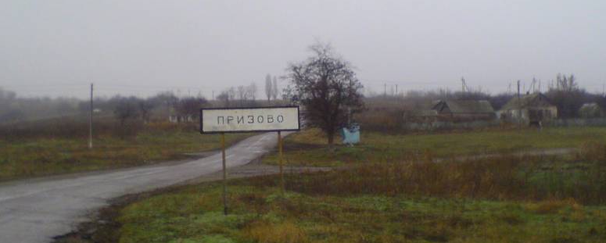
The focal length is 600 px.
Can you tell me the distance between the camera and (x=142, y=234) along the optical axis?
10.4 m

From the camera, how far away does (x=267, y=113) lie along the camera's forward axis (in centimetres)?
1304

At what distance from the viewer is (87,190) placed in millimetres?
18928

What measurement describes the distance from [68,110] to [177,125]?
21.8m

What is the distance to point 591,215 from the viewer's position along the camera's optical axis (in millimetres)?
12400

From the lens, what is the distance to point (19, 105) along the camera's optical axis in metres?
44.0

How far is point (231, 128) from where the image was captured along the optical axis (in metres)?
12.7

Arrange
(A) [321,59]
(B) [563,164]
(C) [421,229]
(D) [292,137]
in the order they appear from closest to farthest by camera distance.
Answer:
(C) [421,229]
(B) [563,164]
(A) [321,59]
(D) [292,137]

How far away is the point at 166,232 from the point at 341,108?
28031 millimetres

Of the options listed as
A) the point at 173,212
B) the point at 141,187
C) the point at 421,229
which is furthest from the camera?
the point at 141,187

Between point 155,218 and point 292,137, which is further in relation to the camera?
point 292,137

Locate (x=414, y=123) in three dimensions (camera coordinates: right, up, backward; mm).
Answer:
(13362, -192, -72900)

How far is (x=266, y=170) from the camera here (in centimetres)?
2699

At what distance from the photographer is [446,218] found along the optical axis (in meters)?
12.1

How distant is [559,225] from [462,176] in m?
8.36

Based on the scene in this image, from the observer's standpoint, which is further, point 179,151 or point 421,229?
point 179,151

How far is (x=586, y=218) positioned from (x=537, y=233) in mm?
2068

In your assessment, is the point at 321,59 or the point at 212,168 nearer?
the point at 212,168

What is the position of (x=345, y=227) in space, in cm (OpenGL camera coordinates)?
(74, -187, -1062)

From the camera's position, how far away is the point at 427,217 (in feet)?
40.3

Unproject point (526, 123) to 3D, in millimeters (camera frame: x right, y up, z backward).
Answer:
(28197, -204, -76687)

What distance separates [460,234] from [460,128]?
208 feet

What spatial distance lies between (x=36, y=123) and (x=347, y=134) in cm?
2472
